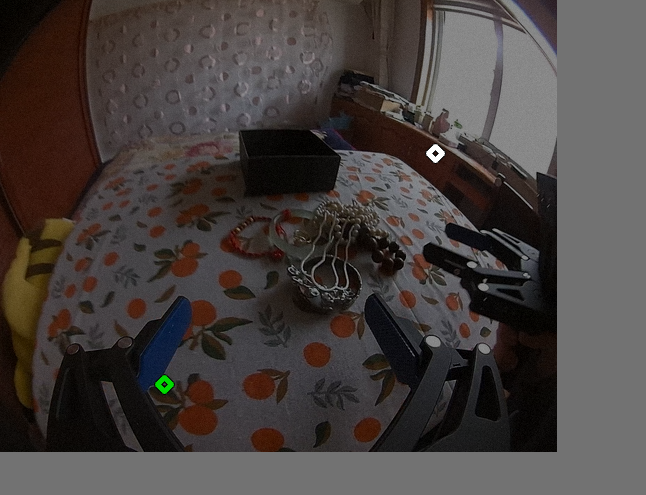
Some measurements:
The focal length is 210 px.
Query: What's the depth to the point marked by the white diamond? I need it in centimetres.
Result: 101.7 centimetres.
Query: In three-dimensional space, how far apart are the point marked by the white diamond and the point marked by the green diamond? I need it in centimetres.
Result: 155.1 centimetres.
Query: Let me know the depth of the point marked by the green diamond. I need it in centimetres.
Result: 11.1 centimetres.
